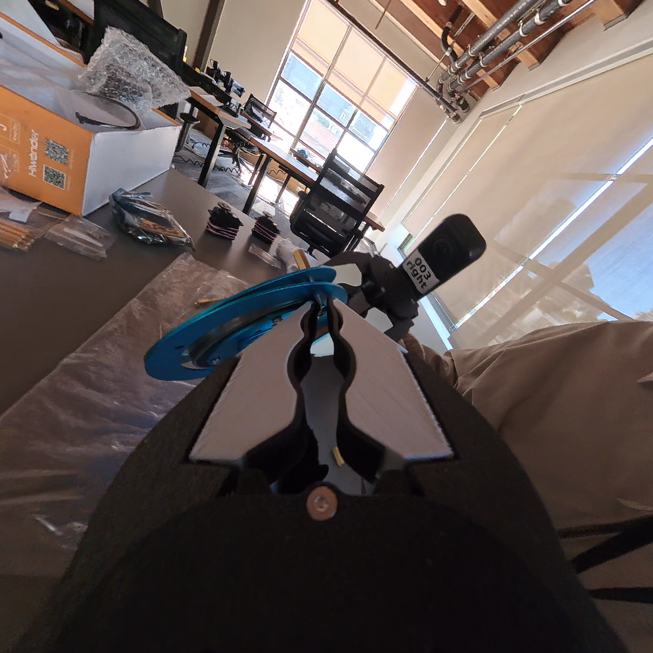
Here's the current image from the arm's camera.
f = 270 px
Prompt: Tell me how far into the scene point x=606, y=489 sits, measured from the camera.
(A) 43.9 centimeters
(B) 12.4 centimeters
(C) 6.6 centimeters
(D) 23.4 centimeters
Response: D

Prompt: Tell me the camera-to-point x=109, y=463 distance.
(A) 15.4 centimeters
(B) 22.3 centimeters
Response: A

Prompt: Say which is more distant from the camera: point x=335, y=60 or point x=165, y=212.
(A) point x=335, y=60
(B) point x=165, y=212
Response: A

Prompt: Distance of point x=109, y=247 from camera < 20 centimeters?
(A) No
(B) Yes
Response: A

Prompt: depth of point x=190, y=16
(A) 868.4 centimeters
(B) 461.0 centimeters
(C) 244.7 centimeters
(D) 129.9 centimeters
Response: B

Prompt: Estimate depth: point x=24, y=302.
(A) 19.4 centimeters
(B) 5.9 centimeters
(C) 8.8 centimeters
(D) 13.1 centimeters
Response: A

